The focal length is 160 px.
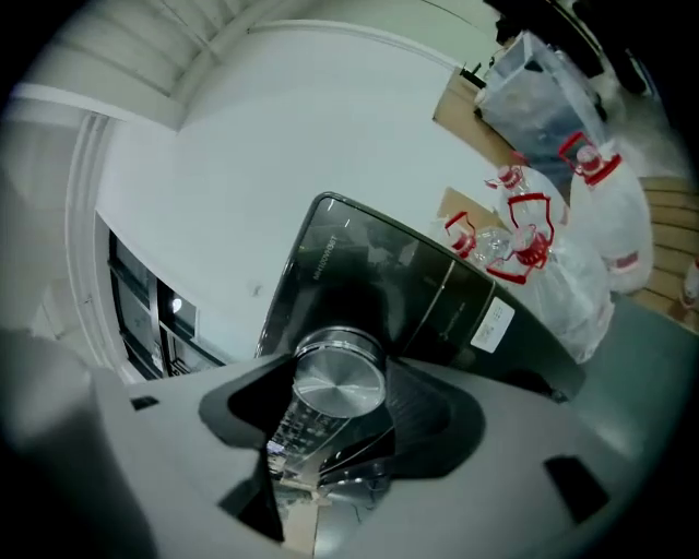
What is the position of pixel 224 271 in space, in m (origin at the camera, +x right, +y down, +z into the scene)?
(-0.750, -0.045, 0.923)

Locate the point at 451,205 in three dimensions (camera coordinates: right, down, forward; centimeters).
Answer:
(51.0, -33.8, 64.8)

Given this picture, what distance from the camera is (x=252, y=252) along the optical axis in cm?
88.2

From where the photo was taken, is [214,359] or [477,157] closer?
[477,157]

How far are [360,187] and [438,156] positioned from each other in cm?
46.3

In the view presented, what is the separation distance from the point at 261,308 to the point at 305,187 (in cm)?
76.0

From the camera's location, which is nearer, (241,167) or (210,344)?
(241,167)

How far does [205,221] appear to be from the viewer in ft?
2.754

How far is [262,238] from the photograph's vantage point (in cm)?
85.6

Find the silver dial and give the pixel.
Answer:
(340, 383)

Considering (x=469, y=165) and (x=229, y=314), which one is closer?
(x=469, y=165)

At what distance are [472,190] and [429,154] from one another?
30.4 centimetres

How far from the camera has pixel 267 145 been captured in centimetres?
71.4

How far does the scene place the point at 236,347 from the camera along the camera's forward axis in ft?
4.913

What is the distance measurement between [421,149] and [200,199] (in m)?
1.334

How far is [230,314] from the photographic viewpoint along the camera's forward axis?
100.4cm

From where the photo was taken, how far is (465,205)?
0.597 m

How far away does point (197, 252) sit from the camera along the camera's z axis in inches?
35.35
